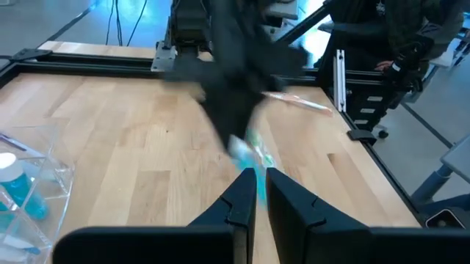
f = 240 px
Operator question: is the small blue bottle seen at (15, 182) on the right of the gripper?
nope
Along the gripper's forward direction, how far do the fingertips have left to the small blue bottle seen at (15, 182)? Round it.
about 11 centimeters
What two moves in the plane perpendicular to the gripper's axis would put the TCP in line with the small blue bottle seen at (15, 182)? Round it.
24 centimeters left and 7 centimeters down
